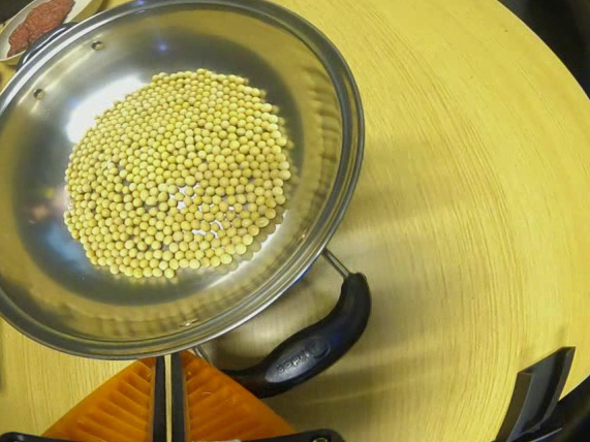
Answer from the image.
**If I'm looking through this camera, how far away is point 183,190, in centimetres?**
19.4 centimetres

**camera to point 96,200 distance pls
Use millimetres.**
192 millimetres

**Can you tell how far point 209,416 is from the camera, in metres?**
0.089 metres

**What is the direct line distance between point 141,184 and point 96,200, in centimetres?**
3.4 centimetres

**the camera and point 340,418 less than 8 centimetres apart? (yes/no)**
No

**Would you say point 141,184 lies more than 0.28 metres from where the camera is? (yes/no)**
No

